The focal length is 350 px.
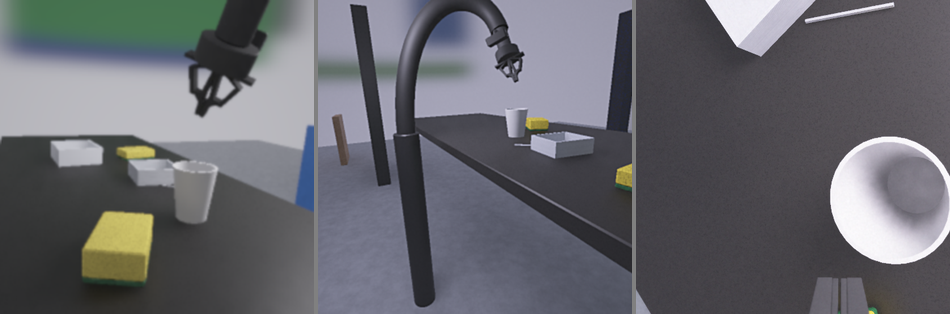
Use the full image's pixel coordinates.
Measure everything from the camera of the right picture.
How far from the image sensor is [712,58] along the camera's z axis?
379 mm

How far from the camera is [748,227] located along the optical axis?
36.3cm

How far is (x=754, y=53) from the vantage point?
353 millimetres

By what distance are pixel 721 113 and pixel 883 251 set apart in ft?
0.767

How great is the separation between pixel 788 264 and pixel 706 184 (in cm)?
12.5

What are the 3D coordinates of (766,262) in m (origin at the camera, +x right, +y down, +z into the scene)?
(-0.026, 0.105, 0.353)

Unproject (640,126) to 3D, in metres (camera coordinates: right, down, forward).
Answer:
(-0.177, -0.036, 0.436)

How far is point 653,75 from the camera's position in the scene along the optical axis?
1.388 ft

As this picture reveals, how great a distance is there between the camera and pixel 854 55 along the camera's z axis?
0.301m

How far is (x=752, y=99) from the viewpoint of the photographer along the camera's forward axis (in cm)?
35.6

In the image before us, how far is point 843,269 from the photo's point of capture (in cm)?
31.2

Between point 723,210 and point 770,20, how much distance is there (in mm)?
195

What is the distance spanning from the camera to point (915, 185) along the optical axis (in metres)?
0.274

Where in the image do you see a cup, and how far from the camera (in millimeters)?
(892, 200), 284 millimeters
